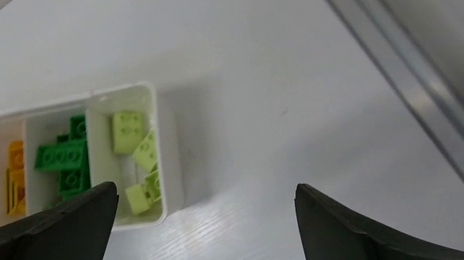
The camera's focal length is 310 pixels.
> How far do the fingertips need to slide left or right to match up with the green brick seen at (127, 123)?
[a] left 10.4 centimeters
[b] right 10.4 centimeters
[a] left 10.4 centimeters
> How far ahead of the fingertips, along the gripper's axis, is the green brick seen at (127, 123)?
[a] 9.9 centimeters
[b] 18.6 centimeters
[b] 18.6 centimeters
